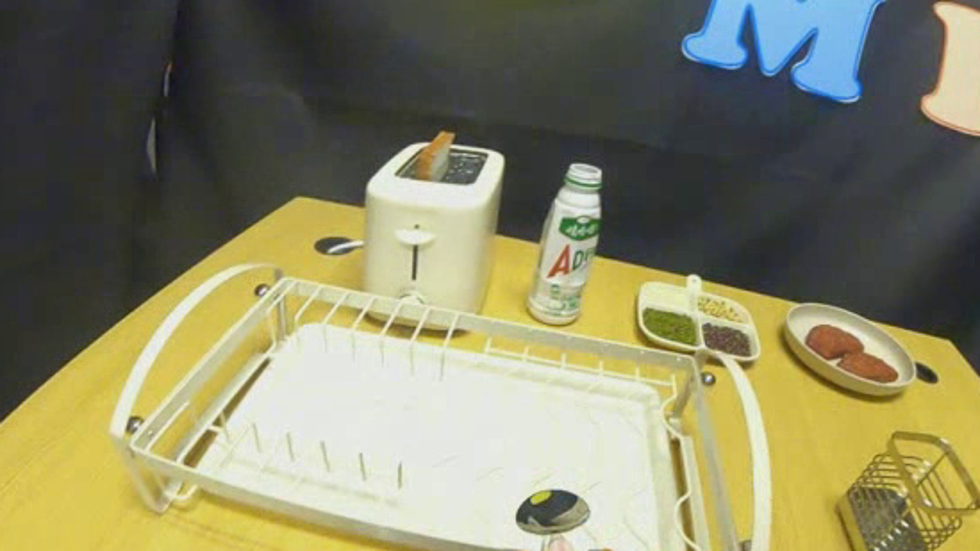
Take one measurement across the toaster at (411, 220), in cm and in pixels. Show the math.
Physical size ≈ 12.6 cm
Endpoints: (364, 214), (495, 233)
Size in the image = √((495 - 364)² + (233 - 214)²) = 132 px
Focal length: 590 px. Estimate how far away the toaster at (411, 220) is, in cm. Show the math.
Distance from the camera = focal length · physical size / size in the image = 590 · 12.6 / 132 = 56.3 cm
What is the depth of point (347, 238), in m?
0.74
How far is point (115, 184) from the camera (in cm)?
69.5
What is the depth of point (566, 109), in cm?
86.5
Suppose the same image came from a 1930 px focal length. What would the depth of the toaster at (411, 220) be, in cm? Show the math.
Distance from the camera = focal length · physical size / size in the image = 1930 · 12.6 / 132 = 184.2 cm
